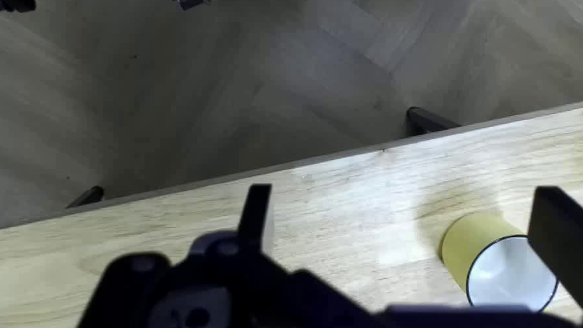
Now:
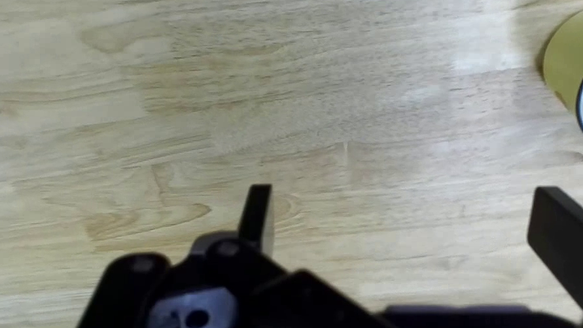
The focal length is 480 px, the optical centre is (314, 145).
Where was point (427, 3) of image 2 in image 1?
[353, 219]
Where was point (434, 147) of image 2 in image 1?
hidden
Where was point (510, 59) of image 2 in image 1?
[419, 253]
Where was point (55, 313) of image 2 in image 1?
out of view
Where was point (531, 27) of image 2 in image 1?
[430, 230]
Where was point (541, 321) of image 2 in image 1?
on the gripper
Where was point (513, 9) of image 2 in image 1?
[415, 219]
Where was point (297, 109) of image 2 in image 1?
hidden
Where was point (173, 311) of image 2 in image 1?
on the gripper
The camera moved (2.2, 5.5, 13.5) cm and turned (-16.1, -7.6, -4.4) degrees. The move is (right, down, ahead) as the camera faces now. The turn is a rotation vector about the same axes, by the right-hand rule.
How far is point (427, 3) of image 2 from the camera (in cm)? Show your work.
Same point in image 1: (353, 219)
Lens distortion: small
With the camera's turn undone = (353, 219) rotated by (16.1, 7.6, 4.4) degrees = (418, 89)
Disparity in y = 89 - 3 = 86 px
Pixels from centre = 89 - 145 = -56 px
Depth = (focal length * move down - pixels from centre * move ahead) / disparity = (480 * 5.5 - (-56) * 13.5) / 86 = (2640 - (-756)) / 86 = 3396 / 86 = 39.5 cm
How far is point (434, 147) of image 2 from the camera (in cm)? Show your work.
Same point in image 1: hidden, so can't triangulate
Depth by eye ~ 45.5 cm
